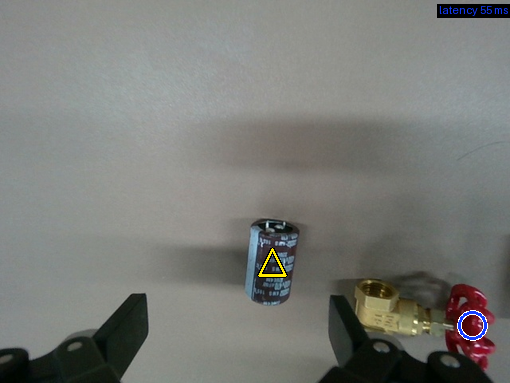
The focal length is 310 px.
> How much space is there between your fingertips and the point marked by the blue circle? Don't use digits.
Five inches
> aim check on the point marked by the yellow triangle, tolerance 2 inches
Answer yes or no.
Yes
